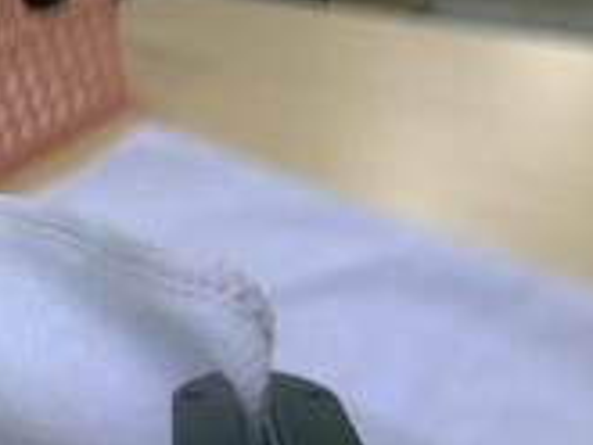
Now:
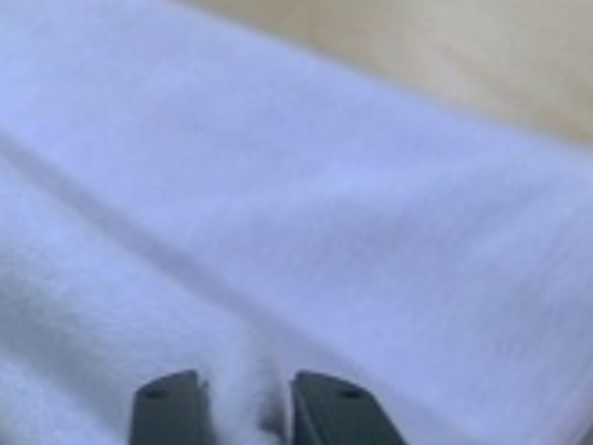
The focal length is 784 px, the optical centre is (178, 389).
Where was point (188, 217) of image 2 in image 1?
out of view
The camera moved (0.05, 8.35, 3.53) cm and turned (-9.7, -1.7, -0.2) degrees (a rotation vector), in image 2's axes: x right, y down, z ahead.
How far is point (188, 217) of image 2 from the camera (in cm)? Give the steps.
Match in image 1: out of view, so can't triangulate
Depth ~ 22.5 cm
